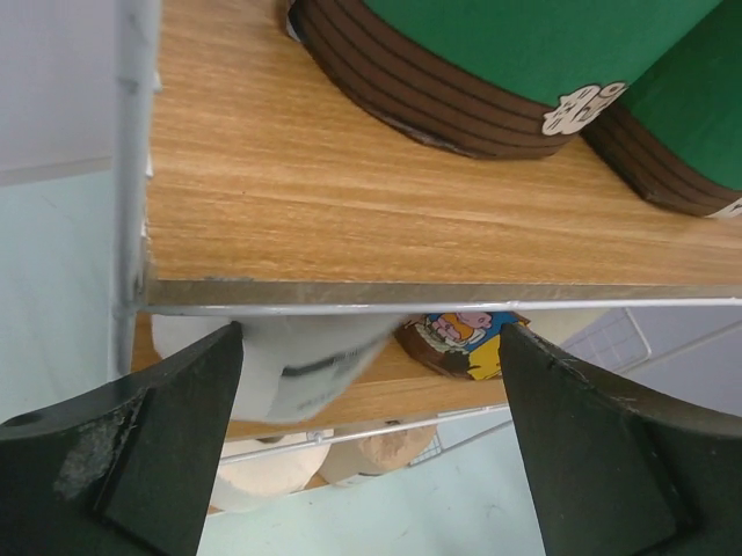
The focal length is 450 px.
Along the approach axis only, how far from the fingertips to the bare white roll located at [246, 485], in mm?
15 mm along the approach axis.
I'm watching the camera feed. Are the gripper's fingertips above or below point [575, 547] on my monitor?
The gripper's fingertips appear above point [575, 547] in the photo.
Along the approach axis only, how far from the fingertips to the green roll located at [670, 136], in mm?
60 mm along the approach axis.
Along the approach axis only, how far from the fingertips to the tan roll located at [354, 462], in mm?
48 mm along the approach axis.
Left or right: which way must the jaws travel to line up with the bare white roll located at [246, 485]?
Confirmed: left.
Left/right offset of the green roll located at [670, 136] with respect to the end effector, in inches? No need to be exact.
It comes to 4 in right.
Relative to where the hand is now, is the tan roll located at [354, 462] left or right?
My answer: left.
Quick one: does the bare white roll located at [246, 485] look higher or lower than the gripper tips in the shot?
The bare white roll located at [246, 485] is lower in the shot.
